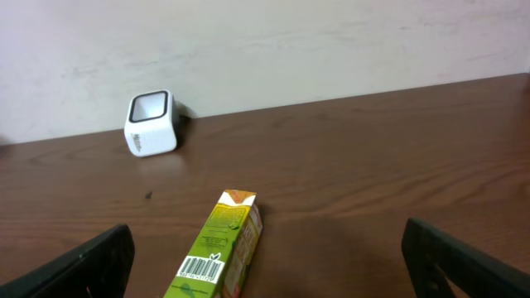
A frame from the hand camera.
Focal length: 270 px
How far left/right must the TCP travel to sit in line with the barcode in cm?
Left by 5.1cm.

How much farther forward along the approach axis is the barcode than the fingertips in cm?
~8.5cm.

